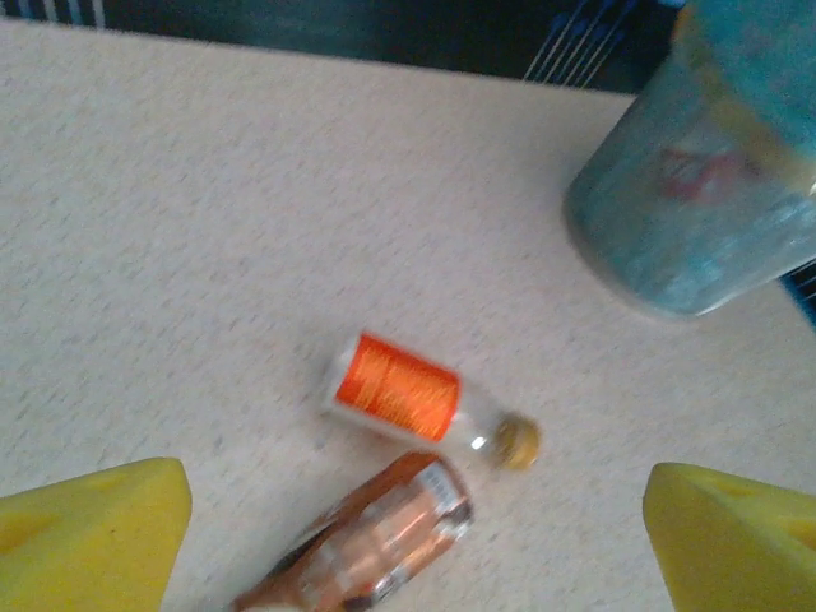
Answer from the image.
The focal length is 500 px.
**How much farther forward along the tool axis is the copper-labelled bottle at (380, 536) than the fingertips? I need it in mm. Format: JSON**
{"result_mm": 111}

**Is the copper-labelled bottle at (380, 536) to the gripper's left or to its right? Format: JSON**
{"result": "left"}

